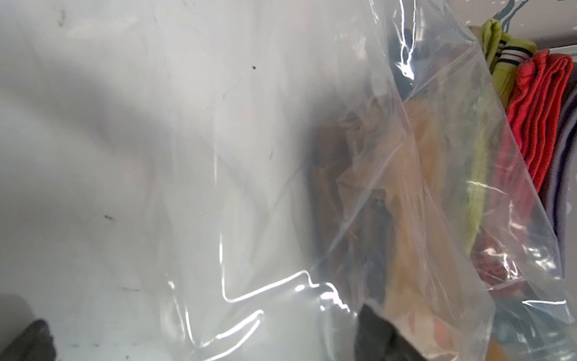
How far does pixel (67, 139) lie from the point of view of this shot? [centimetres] That's 9.2 centimetres.
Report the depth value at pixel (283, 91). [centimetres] Maybe 20.8 centimetres.
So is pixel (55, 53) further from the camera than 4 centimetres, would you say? Yes.
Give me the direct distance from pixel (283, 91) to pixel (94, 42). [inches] Somewhere around 4.9 inches.
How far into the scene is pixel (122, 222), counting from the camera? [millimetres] About 112 millimetres from the camera.
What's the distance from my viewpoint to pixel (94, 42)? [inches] 3.9 inches.
